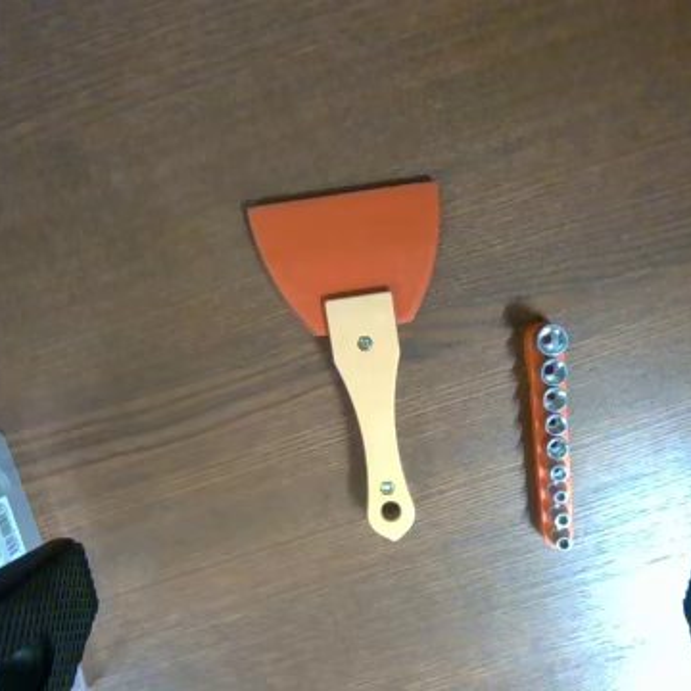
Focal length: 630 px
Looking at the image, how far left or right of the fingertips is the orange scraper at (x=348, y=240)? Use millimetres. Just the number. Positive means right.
-20
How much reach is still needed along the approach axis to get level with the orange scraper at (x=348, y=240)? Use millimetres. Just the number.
241
